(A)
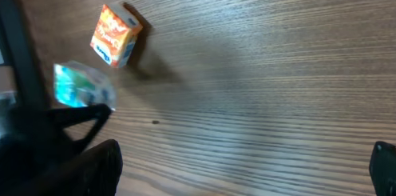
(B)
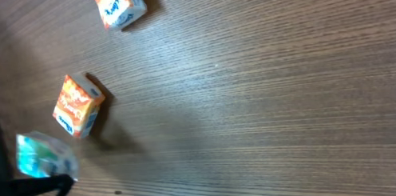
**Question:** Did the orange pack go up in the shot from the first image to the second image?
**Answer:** No

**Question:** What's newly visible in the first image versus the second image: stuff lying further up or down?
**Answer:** Down

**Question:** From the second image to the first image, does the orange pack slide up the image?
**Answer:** Yes

